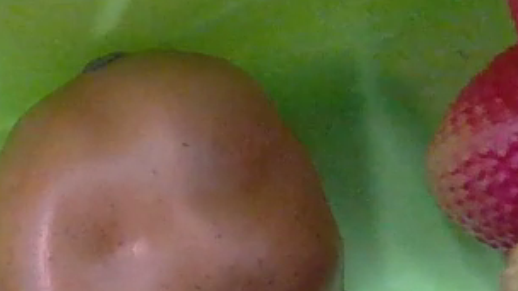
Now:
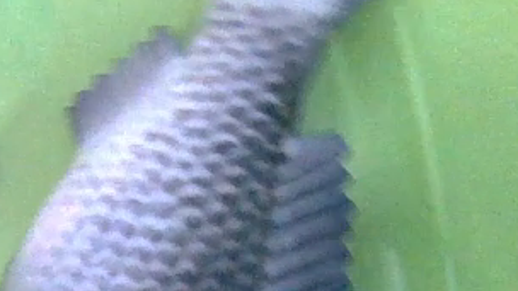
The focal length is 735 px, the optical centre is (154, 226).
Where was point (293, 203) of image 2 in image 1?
out of view
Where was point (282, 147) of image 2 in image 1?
out of view
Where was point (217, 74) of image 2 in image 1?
out of view
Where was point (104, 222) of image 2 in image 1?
out of view
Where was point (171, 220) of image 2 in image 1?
out of view
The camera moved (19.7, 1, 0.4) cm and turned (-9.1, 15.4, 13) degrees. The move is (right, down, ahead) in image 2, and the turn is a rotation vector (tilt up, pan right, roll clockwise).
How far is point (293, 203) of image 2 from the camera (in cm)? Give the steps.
In image 1: out of view, so can't triangulate
Depth by eye ≈ 12.9 cm
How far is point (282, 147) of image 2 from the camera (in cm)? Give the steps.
In image 1: out of view, so can't triangulate
Depth by eye ≈ 12.6 cm
